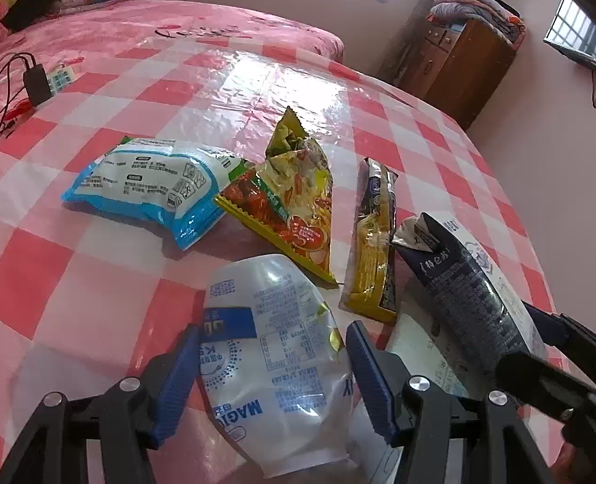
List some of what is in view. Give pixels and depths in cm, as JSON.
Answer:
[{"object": "wooden cabinet", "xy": [465, 55], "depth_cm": 99.6}, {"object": "crushed white plastic cup", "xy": [274, 361], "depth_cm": 10.2}, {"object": "pink bed", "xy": [187, 22], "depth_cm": 75.8}, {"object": "carton", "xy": [465, 286], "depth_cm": 12.4}, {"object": "checked tablecloth", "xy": [47, 278], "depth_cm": 10.5}]

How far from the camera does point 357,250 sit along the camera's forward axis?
173 mm

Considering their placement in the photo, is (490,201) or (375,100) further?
(375,100)

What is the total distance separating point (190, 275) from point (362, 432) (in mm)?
110

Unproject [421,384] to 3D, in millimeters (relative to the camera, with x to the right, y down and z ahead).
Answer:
(39, 43, 74)

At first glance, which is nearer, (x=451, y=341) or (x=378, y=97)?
(x=451, y=341)

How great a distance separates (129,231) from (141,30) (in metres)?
0.922

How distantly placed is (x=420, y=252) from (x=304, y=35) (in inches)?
45.79

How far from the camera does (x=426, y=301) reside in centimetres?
15.3

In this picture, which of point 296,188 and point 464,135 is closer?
point 296,188

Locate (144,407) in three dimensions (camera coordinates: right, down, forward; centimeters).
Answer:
(-4.3, 4.7, 6.3)

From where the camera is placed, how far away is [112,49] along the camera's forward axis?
1.656 ft

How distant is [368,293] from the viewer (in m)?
0.149

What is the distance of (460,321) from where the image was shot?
130 millimetres

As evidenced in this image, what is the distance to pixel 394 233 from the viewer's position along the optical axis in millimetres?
172

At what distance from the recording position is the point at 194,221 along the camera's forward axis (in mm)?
131

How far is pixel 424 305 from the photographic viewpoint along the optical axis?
15.1 centimetres

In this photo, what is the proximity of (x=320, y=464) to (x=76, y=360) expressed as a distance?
114 mm
